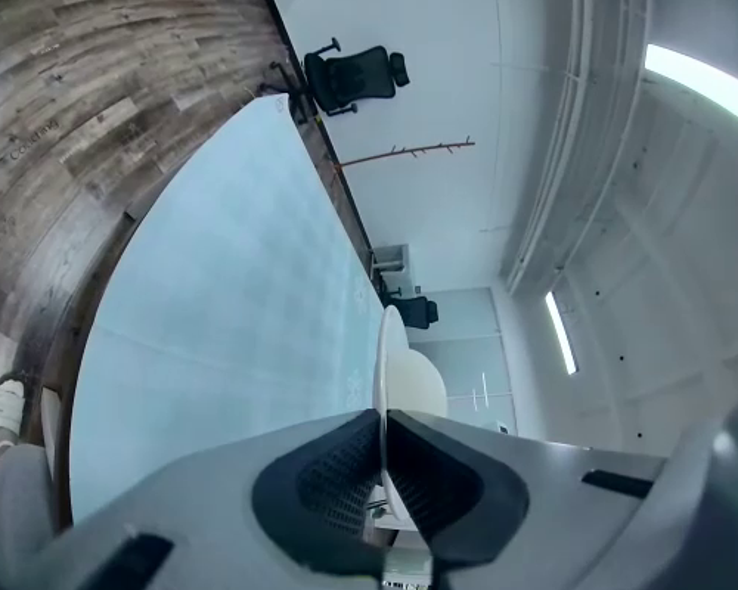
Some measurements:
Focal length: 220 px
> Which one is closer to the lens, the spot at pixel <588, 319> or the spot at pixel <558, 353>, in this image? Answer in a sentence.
Checking the spot at pixel <588, 319> against the spot at pixel <558, 353>, the one with less depth is the spot at pixel <588, 319>.
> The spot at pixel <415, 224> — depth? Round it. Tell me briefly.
The depth of the spot at pixel <415, 224> is 12 feet.
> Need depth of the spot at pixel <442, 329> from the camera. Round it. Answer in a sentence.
The range from the camera to the spot at pixel <442, 329> is 13 feet.
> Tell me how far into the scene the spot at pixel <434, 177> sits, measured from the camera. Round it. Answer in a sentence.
Relative to the camera, the spot at pixel <434, 177> sits at a depth of 9 feet.
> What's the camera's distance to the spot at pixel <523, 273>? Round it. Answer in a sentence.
The camera sees the spot at pixel <523, 273> at a depth of 12 feet.
